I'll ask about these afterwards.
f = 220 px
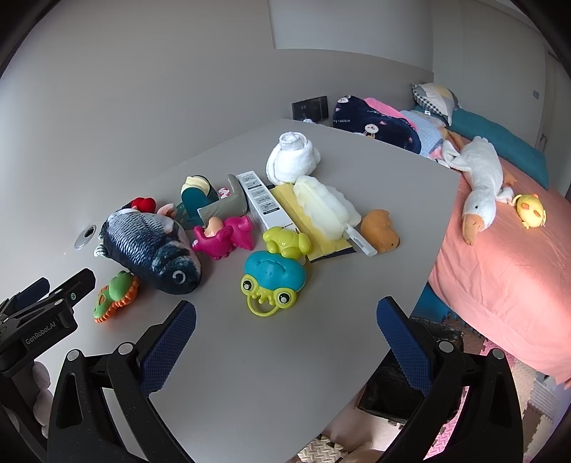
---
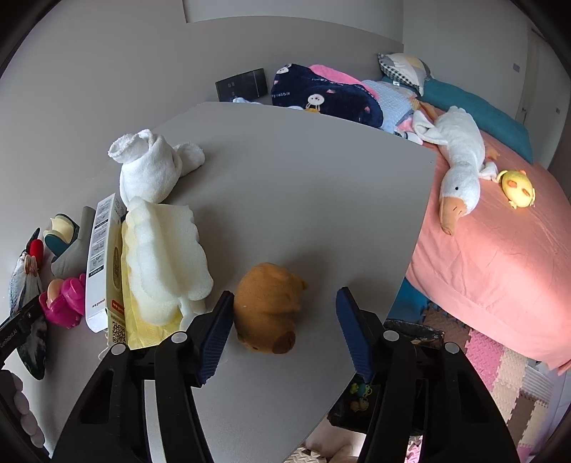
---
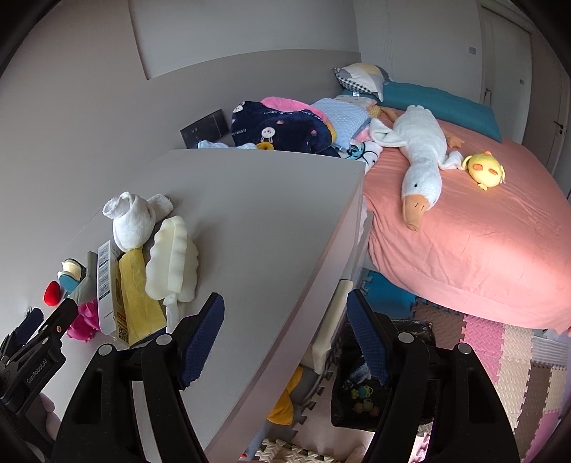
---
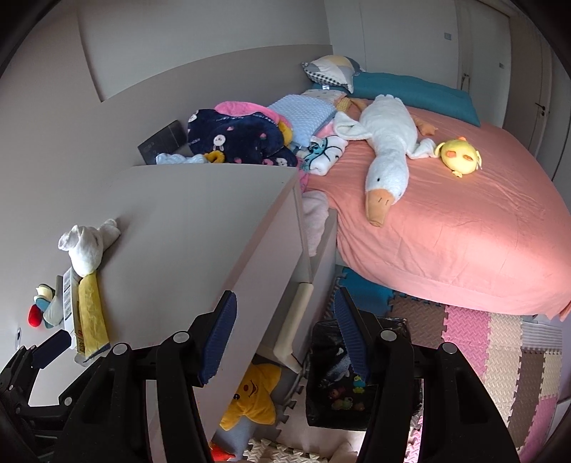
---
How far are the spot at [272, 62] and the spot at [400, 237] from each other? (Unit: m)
My estimate is 1.108 m.
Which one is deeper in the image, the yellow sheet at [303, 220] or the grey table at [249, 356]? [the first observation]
It would be the yellow sheet.
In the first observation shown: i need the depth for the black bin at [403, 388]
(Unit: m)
0.511 m.
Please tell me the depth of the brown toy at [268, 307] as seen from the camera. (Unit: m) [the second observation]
I'd say 0.097 m.
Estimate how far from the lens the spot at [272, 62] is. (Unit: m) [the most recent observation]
I'd say 0.919 m.
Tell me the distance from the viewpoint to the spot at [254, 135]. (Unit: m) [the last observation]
The depth is 0.492 m.
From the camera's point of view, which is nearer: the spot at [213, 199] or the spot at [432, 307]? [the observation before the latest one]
Going with the spot at [213, 199].
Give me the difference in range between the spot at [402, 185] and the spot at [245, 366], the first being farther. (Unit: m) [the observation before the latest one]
The spot at [402, 185] is 0.495 m farther back.
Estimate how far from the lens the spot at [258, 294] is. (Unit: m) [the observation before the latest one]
0.184 m or so.
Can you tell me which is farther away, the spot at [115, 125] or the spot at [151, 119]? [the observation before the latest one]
The spot at [151, 119] lies farther out.
